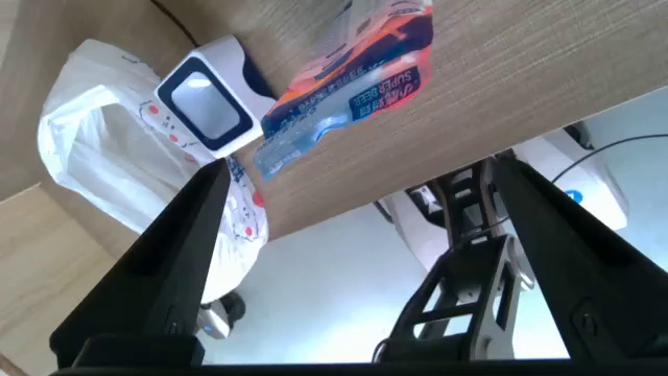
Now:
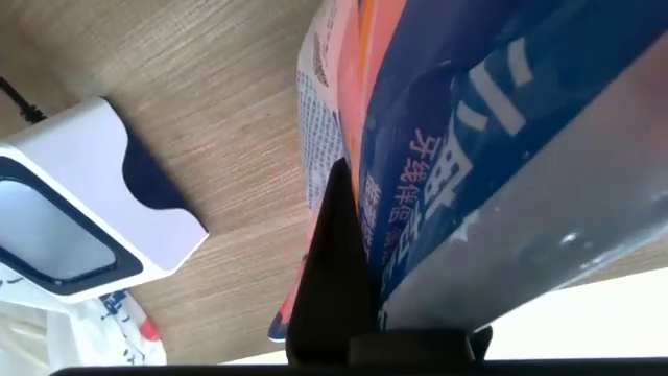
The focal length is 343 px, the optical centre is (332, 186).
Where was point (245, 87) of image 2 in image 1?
[301, 18]
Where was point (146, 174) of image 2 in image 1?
[254, 77]
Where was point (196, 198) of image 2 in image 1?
[280, 93]
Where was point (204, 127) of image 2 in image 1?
[282, 46]
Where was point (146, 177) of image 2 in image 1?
[254, 78]
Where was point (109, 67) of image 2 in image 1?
[236, 19]
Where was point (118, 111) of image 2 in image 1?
[241, 44]
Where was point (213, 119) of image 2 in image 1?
[286, 40]
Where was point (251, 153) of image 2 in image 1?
[306, 58]
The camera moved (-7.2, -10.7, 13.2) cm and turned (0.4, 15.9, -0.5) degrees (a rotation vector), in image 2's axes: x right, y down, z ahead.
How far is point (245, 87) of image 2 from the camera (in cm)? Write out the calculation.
Match in image 1: (301, 18)
Lens distortion: small
With the camera's turn undone = (301, 18) rotated by (-0.4, -15.9, 0.5) degrees = (202, 9)
Parallax in y = 9 - 87 = -78 px
Pixels from centre = 9 - 186 = -177 px
Depth = (focal length × move down - pixels from centre × move ahead) / parallax = (343 × (-10.7) - (-177) × 13.2) / (-78) = (-3670.1 - (-2336.4)) / (-78) = -1333.7 / (-78) = 17.1 cm
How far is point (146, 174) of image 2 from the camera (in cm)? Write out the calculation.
Match in image 1: (254, 77)
Lens distortion: small
With the camera's turn undone = (254, 77) rotated by (-0.4, -15.9, 0.5) degrees = (146, 66)
Parallax in y = 66 - 174 = -108 px
Pixels from centre = 66 - 186 = -120 px
Depth = (focal length × move down - pixels from centre × move ahead) / parallax = (343 × (-10.7) - (-120) × 13.2) / (-108) = (-3670.1 - (-1584)) / (-108) = -2086.1 / (-108) = 19.3 cm
